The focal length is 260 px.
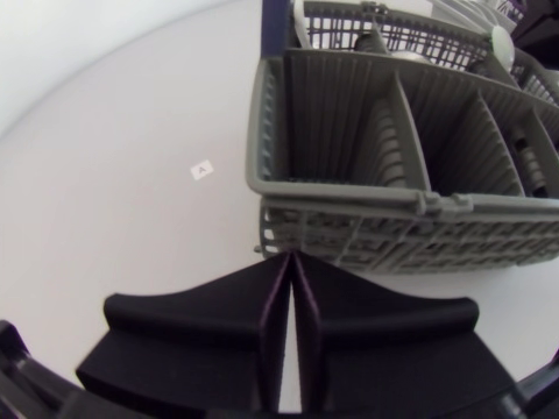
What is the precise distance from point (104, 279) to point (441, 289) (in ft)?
0.88

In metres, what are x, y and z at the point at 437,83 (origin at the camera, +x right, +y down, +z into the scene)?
(0.084, -0.066, 0.111)

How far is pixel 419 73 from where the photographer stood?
0.358 ft

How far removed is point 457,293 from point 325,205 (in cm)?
15.8

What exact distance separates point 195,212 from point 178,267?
1.80 inches

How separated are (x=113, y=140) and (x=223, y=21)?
0.28m

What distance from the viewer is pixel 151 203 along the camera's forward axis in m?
0.21

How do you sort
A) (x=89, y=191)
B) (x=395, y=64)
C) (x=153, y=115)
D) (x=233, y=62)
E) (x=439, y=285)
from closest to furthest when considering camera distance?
(x=395, y=64)
(x=439, y=285)
(x=89, y=191)
(x=153, y=115)
(x=233, y=62)

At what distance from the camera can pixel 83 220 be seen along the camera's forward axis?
0.677 ft

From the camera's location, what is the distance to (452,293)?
16.2 cm

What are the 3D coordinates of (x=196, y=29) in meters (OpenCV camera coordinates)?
(-0.145, -0.298, 0.352)

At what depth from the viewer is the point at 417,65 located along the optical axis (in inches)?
4.17

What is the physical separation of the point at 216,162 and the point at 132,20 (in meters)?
0.39

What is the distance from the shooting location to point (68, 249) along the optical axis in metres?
0.19

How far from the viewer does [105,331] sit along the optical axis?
16.2cm

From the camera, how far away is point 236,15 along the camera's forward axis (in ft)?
1.20

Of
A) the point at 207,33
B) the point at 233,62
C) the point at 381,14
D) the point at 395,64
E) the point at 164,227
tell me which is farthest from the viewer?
the point at 207,33

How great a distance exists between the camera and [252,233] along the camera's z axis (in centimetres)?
19.4

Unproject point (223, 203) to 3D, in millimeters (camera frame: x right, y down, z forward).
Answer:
(-45, -5, 206)

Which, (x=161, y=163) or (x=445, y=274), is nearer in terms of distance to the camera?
(x=445, y=274)

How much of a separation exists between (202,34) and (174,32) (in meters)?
0.07

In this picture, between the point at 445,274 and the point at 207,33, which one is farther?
the point at 207,33

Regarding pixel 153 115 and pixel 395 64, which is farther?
pixel 153 115
